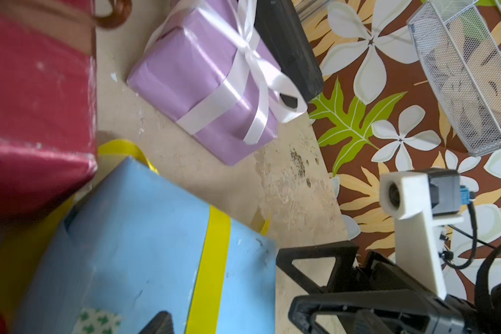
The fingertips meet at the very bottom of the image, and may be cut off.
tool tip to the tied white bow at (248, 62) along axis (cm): 21.2
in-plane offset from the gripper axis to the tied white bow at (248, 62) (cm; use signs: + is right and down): -1.9, -7.6
